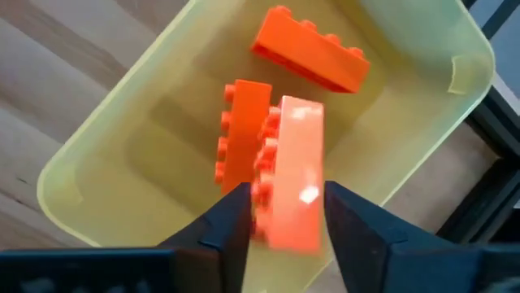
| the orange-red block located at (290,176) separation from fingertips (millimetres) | 17 |
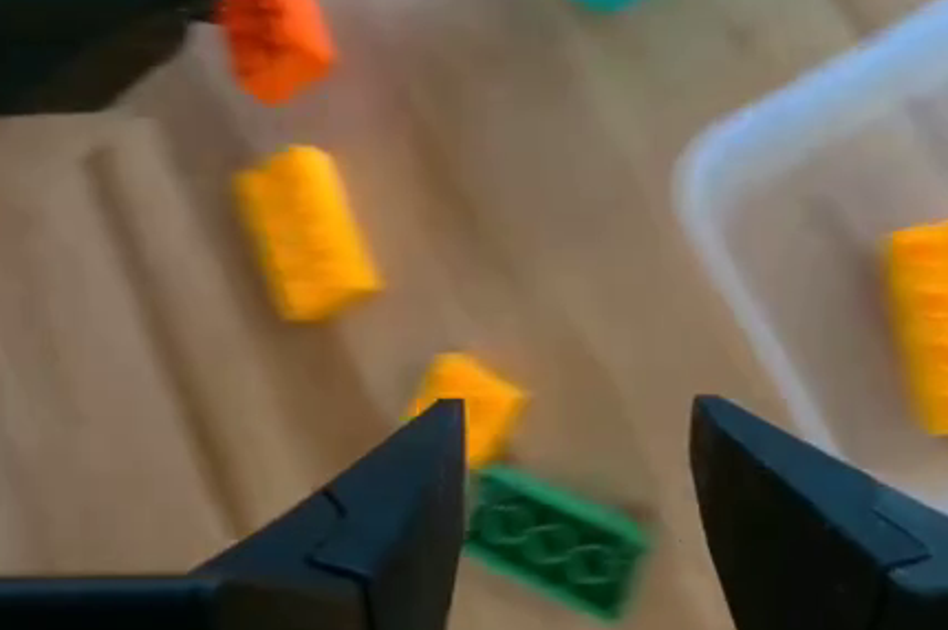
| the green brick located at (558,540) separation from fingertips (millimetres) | 151 |
